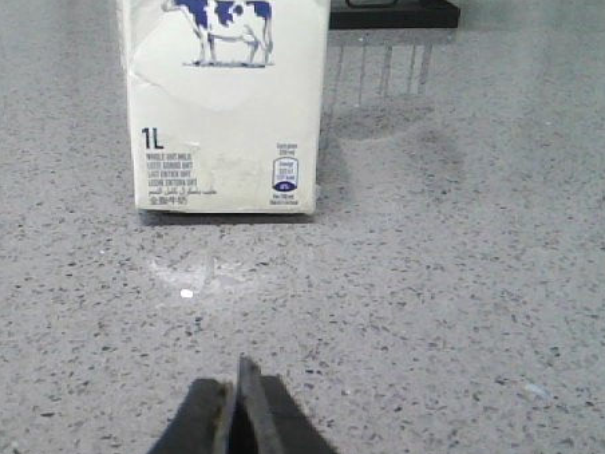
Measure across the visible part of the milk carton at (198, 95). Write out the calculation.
Actual size ≈ 7.2 cm
Edges: (127, 95), (320, 95)
Apparent size = 320 − 127 = 193 px
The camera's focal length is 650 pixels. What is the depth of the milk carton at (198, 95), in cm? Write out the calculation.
Depth = focal length × actual size ÷ apparent size = 650 × 7.2 ÷ 193 = 24.2 cm
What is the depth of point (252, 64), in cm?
24.1
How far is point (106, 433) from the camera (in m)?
0.179
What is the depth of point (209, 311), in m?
0.224
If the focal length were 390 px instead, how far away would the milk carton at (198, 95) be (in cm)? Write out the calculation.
Depth = focal length × actual size ÷ apparent size = 390 × 7.2 ÷ 193 = 14.5 cm
